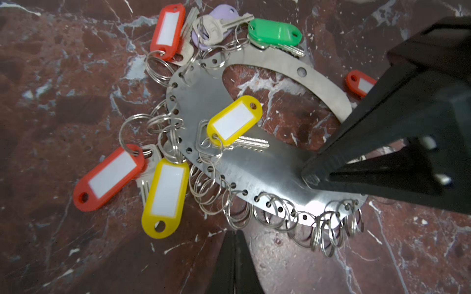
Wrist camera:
> If this shot were displayed unmirrored, unlike a selfie preview, is the red tag at (102, 183) on the right or left of the red key at (360, 83)? Answer in JSON.
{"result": "left"}
> If the robot must leave behind whichever item appears nearer the top of the photo, which of the yellow tag at (165, 199) or the red key at (360, 83) does it take? Answer in JSON.
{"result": "the yellow tag"}
> Would shifting the red key at (360, 83) a little to the left in the picture bring it closer to the yellow tag at (165, 199) there? Answer in JSON.
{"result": "yes"}
> Printed on a clear overhead transparency and flipped over, which side of the green key at (275, 33) would the red tag at (102, 183) show up on, right or left? Answer in JSON.
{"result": "right"}
> Viewed from the camera, which direction does the green key at (275, 33) move if it trades places with the yellow tag at (165, 199): right or left? Answer in JSON.
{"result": "left"}
